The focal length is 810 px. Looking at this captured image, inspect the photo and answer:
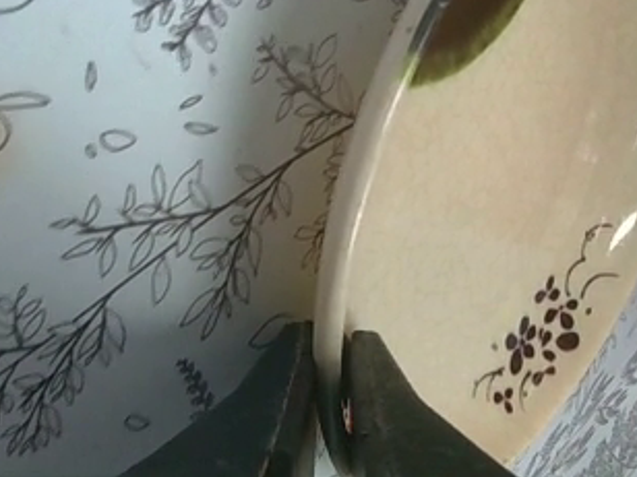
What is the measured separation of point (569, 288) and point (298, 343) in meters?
0.12

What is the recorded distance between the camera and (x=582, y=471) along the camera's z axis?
308 mm

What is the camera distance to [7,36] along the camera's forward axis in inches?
3.74

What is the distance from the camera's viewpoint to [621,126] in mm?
213

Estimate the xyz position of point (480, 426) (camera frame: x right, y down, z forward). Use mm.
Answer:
(42, 48, 206)

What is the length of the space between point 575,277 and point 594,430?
103 millimetres

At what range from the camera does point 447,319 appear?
19.0cm

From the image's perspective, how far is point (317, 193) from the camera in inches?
5.65

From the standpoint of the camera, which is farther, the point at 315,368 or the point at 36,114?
the point at 315,368

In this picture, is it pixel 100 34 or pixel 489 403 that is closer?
pixel 100 34

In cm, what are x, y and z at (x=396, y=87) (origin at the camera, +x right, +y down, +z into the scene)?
(1.2, -2.3, 12.5)

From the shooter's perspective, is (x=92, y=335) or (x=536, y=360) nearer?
(x=92, y=335)

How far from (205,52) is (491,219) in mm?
95

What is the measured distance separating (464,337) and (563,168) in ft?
0.17

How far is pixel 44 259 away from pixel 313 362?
0.05 m

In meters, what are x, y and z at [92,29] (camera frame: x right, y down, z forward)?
(-0.028, -0.026, 0.103)

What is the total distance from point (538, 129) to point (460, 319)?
4.9 cm

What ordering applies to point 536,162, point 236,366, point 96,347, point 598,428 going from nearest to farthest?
1. point 96,347
2. point 236,366
3. point 536,162
4. point 598,428

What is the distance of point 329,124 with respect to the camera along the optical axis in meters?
0.14

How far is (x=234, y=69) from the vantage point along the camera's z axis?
12.1 centimetres

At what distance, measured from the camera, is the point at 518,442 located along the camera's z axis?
0.694ft

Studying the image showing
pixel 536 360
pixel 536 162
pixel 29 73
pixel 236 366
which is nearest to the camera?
pixel 29 73

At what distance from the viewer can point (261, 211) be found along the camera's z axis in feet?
0.44
